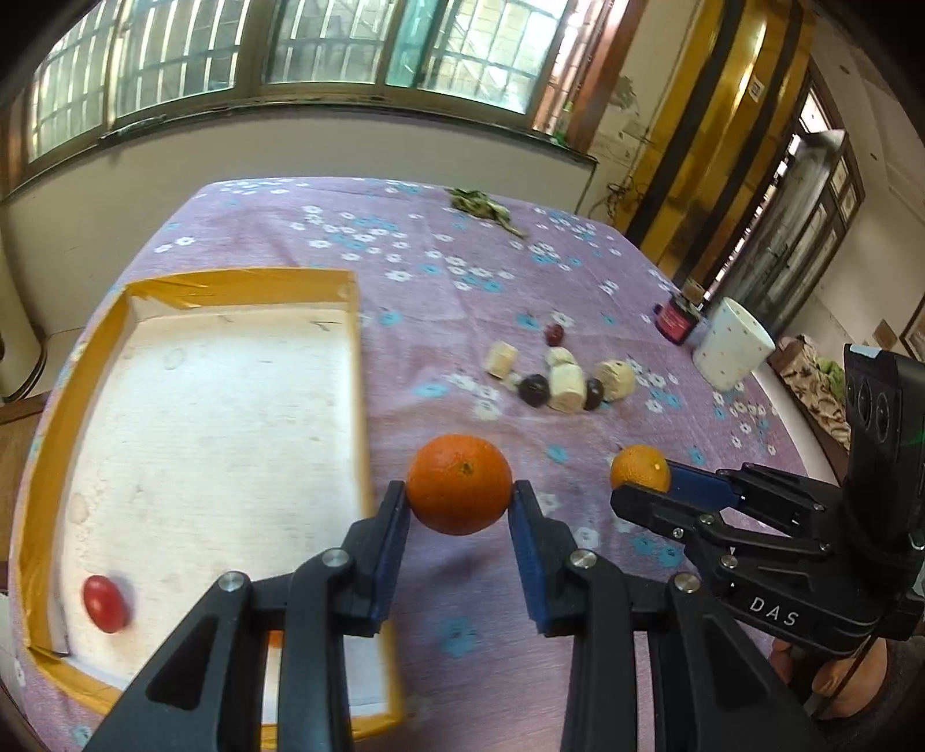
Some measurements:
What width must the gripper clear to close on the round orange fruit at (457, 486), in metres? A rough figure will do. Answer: roughly 0.03 metres
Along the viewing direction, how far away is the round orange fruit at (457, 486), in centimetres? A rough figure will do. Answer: roughly 10 centimetres
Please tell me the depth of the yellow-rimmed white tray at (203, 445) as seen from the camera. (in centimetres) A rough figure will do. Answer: roughly 19 centimetres
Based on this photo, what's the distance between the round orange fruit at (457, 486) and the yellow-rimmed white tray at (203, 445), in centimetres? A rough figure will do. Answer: roughly 18 centimetres
